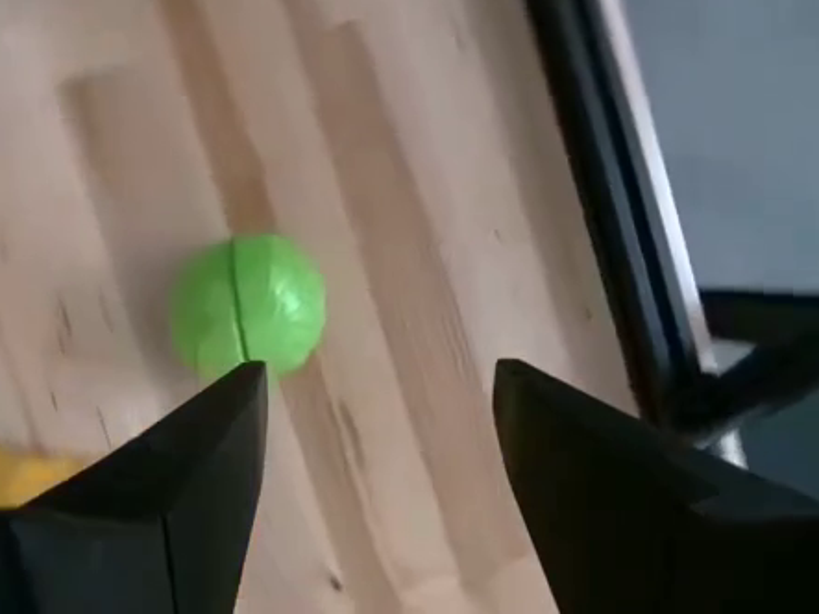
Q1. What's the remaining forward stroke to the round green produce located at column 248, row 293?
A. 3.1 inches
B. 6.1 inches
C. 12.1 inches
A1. A

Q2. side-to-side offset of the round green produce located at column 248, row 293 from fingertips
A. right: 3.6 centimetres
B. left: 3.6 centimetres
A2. B

